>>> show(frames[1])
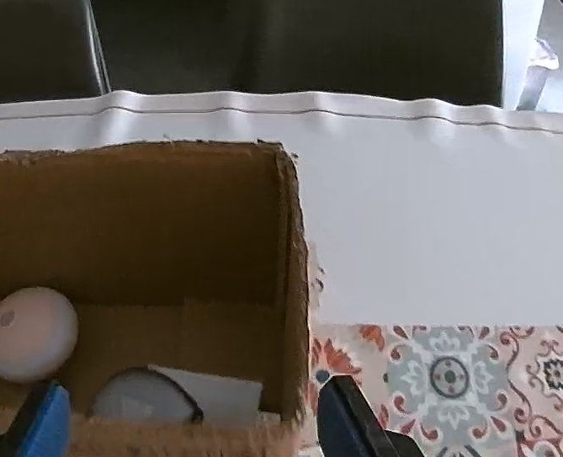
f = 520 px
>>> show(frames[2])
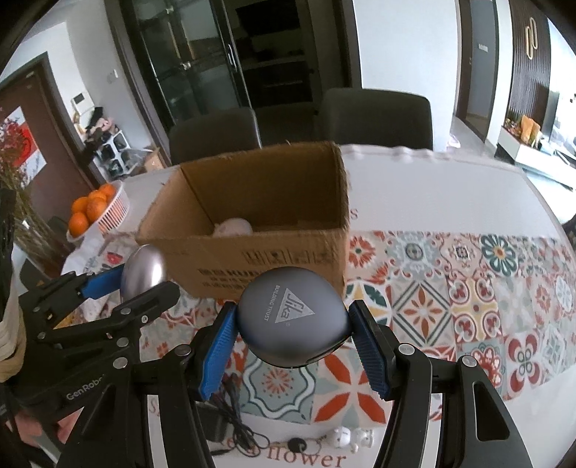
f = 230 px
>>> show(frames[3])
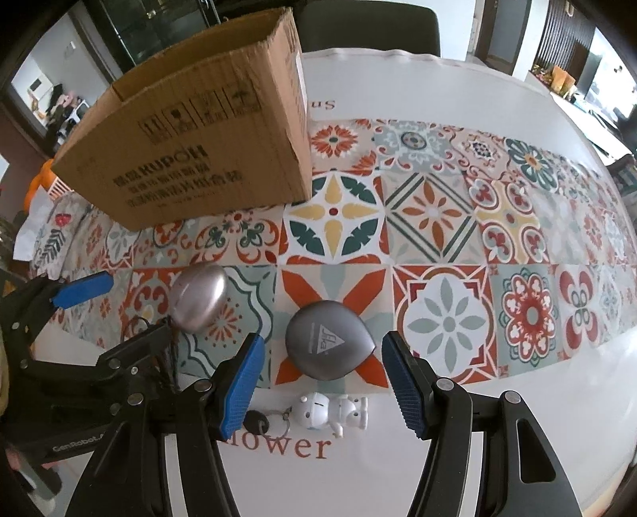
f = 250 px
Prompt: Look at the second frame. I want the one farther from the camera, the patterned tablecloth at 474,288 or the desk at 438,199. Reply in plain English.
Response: That would be the desk.

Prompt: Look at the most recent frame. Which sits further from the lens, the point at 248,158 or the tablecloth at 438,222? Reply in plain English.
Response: Looks like the tablecloth at 438,222.

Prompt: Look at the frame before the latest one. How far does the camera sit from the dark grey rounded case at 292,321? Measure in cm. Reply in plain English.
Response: 9.5 centimetres from the camera.

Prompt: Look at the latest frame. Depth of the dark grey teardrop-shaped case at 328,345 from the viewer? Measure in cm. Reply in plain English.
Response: 14.9 centimetres from the camera.

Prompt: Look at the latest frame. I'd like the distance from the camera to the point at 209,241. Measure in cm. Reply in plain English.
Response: About 21.6 centimetres from the camera.

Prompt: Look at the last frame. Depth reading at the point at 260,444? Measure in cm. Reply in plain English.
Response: That's 15.4 centimetres.

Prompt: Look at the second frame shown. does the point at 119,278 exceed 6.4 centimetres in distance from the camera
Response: yep

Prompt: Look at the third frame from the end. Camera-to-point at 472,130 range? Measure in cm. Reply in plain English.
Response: Somewhere near 53.6 centimetres.

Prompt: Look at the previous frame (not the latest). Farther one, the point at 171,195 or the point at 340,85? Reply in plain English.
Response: the point at 340,85

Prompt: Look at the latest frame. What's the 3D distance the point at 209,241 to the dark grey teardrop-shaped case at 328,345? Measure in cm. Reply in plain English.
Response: That's roughly 15.1 centimetres.

